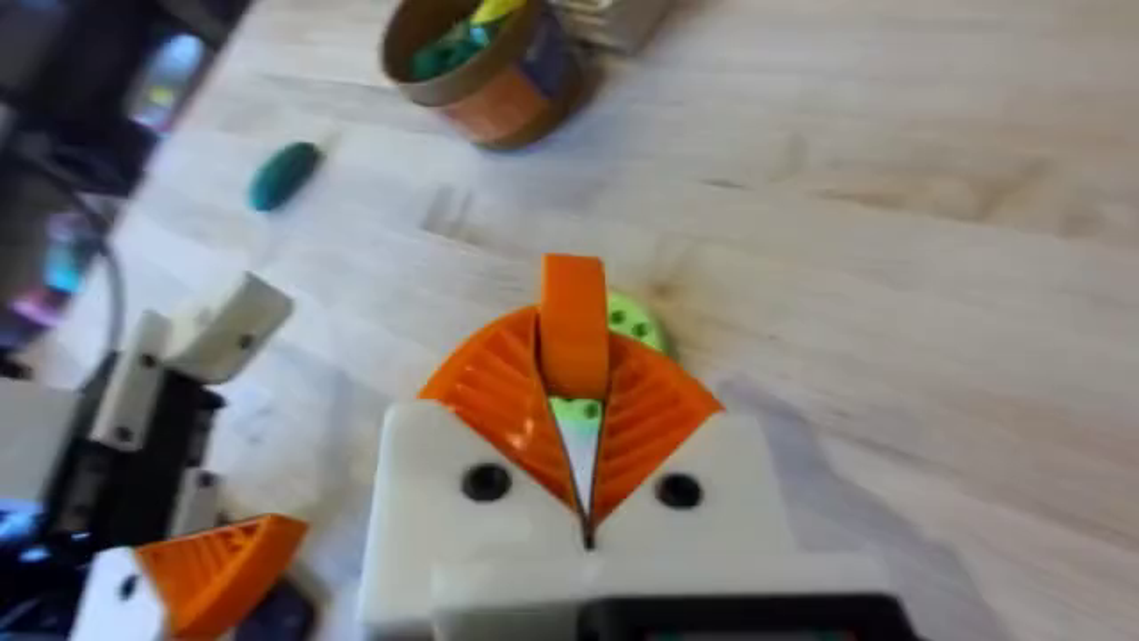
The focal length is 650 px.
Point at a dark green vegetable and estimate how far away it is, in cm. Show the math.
Location: (285, 175)
Endpoints: (251, 206), (313, 145)
Span in the image = sqrt((313 - 251)**2 + (206 - 145)**2) = 87 px
Physical span ~ 8.9 cm
Depth = focal length * physical span / span in the image = 650 * 8.9 / 87 = 66.5 cm
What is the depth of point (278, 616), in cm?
45.3
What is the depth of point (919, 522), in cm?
29.7
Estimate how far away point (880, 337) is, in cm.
34.1
